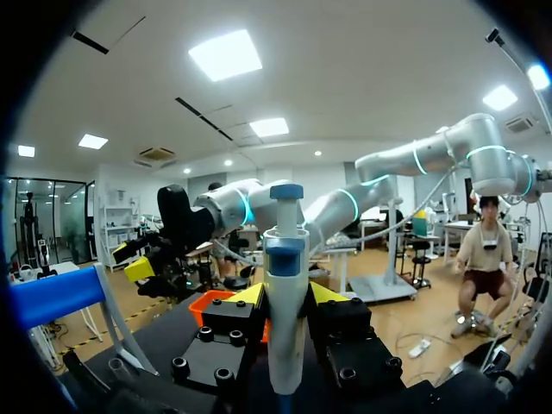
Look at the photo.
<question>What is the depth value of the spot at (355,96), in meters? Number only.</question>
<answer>1.994</answer>
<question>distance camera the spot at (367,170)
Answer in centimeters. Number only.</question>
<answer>50.4</answer>
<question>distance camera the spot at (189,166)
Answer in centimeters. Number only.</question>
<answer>451.1</answer>
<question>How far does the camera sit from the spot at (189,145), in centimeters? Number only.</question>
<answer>327.5</answer>
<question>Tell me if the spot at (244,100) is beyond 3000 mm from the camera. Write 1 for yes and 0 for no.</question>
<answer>0</answer>
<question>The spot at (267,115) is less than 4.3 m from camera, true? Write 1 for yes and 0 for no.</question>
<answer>1</answer>
